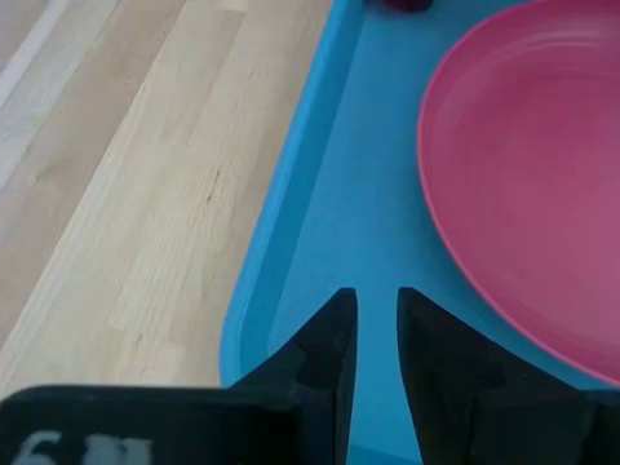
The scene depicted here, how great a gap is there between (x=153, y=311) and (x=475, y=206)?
19.9cm

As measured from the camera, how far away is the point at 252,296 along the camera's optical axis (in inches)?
8.85

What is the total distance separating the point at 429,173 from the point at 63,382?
0.759 ft

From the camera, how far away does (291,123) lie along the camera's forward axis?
262 mm

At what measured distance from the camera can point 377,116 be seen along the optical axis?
28.2 cm

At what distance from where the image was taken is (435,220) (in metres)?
0.218

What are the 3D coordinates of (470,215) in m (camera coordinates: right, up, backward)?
(0.098, 0.011, -0.248)

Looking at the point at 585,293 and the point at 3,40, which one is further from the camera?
the point at 3,40

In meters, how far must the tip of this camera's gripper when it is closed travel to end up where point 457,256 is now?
0.119

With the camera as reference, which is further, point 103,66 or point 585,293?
point 103,66

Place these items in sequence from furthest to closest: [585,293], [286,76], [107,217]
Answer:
[286,76]
[107,217]
[585,293]

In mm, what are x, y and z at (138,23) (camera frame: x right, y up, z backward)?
(-128, 156, -320)

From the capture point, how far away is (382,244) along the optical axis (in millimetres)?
249

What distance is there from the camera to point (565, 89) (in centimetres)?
28.2

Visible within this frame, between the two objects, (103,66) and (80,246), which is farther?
(103,66)

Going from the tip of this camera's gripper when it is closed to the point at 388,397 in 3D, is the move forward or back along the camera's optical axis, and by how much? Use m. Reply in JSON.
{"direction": "forward", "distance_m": 0.109}

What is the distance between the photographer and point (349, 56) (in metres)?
0.300

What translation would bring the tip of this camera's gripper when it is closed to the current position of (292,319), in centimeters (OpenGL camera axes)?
(-2.6, -2.9, -12.6)

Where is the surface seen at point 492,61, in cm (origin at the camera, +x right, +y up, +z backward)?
(12.1, 11.3, -26.9)

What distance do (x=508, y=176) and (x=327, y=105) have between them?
0.127 metres

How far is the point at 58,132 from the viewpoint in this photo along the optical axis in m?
0.285

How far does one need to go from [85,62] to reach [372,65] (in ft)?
0.672

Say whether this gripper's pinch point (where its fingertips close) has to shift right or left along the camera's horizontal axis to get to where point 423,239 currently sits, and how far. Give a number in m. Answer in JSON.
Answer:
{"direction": "right", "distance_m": 0.052}

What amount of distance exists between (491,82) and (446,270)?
0.435ft

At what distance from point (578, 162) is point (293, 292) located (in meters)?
0.203

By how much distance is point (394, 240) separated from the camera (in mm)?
250

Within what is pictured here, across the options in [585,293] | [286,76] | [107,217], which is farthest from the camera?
[286,76]
